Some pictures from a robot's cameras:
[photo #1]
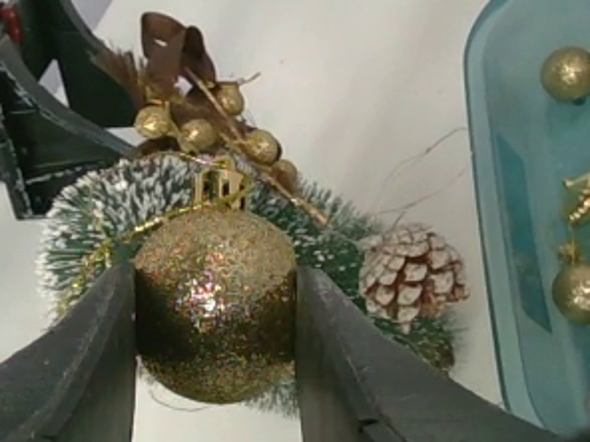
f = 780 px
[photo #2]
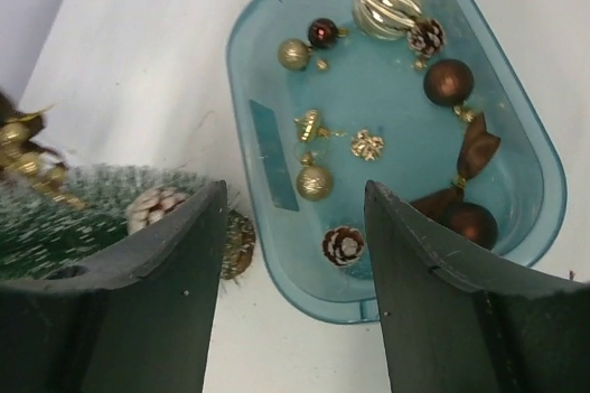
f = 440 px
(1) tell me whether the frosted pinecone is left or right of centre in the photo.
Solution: left
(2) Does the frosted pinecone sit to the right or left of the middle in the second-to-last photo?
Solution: right
